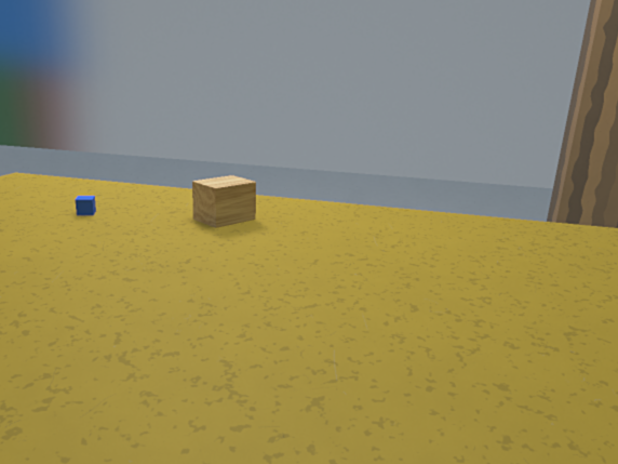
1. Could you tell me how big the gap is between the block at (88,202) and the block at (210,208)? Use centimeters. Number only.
13.6
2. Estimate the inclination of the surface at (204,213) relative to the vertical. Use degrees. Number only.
0
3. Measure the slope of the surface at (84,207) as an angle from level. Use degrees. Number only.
90
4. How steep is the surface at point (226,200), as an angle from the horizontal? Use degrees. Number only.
90
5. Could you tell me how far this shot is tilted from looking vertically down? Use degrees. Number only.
73
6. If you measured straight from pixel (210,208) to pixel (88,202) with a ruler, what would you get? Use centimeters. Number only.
17.1
